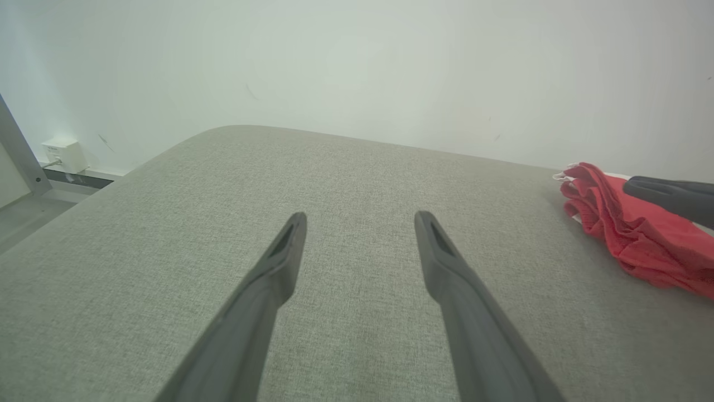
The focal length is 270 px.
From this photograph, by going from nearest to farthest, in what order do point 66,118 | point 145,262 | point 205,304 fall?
point 205,304 → point 145,262 → point 66,118

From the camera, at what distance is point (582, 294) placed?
22.5cm

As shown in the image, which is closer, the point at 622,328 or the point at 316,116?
the point at 622,328

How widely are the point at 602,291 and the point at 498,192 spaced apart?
0.154 meters

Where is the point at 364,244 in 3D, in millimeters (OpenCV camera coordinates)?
(6, 30, 248)

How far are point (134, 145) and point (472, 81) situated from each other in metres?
0.895

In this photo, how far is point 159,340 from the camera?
174mm

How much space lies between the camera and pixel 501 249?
257 millimetres

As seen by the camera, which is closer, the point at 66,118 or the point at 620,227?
the point at 620,227

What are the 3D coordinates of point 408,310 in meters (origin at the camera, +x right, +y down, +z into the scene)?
(0.038, 0.075, 0.203)

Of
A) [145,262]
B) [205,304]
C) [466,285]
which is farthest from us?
[145,262]

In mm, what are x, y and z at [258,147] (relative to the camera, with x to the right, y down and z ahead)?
(-150, -98, 407)

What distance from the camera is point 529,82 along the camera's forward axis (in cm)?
54.9

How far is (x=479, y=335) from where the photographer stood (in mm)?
62

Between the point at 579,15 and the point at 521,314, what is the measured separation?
0.595 m

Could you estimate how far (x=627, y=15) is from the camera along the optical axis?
464 mm

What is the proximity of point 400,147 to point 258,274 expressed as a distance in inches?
16.01

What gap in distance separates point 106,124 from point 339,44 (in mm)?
684

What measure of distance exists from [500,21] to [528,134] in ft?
0.795

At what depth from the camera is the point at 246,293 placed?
0.070m

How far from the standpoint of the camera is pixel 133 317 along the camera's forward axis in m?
0.184

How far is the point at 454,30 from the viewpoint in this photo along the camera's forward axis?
52.0 cm

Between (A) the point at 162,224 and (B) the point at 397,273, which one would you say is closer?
(B) the point at 397,273
